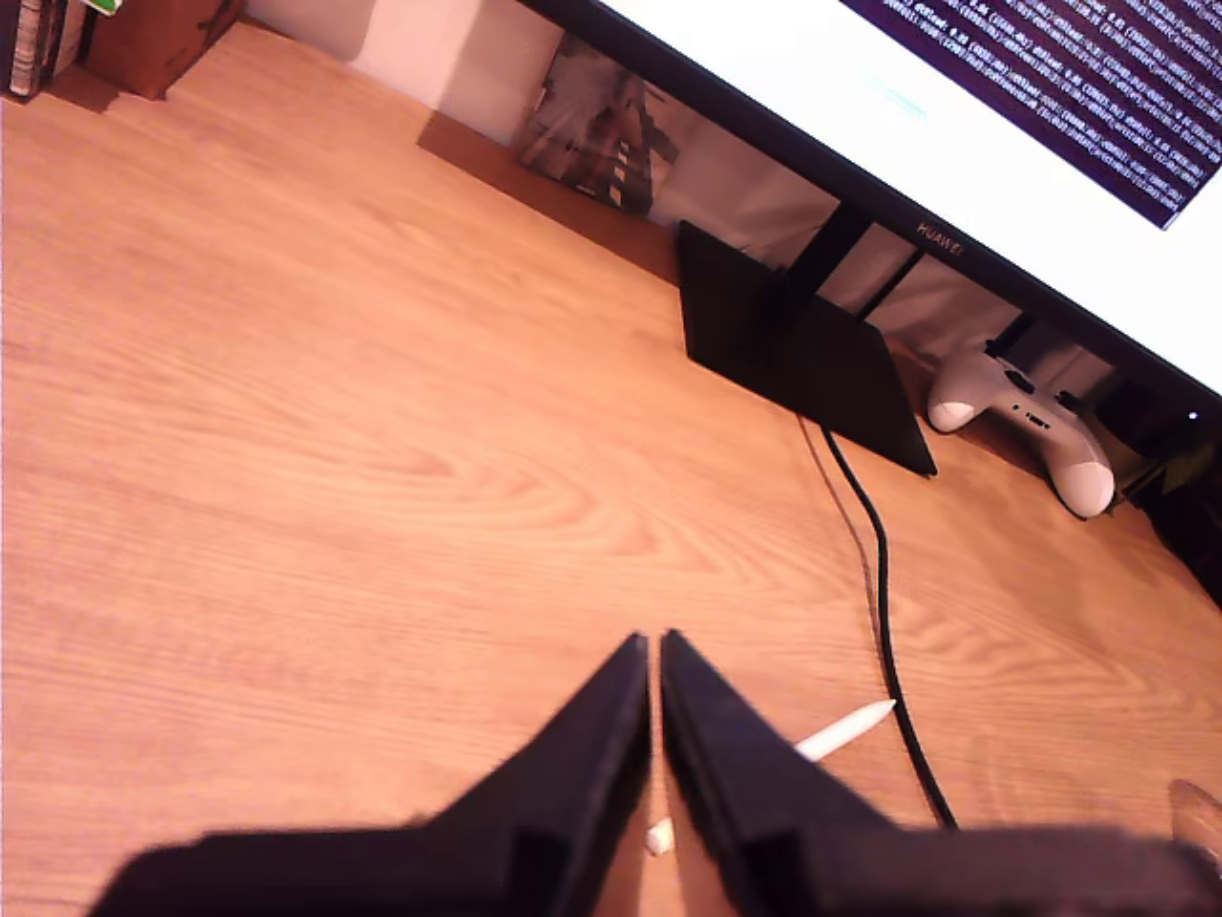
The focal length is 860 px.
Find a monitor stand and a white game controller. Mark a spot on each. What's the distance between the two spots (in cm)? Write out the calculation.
Monitor stand: at (757, 325), depth ≈ 56.8 cm
White game controller: at (974, 383), depth ≈ 62.2 cm
Gap across the image ≈ 16.7 cm
Depth gap = 62.2 − 56.8 = 5.4 cm
Total distance = √(gap across the image² + depth gap²) = √(16.7² + 5.4²) = 17.6 cm
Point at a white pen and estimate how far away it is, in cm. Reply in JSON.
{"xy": [850, 726], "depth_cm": 33.1}
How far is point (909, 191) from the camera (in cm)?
46.7
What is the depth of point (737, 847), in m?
0.07
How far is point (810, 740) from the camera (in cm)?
31.6
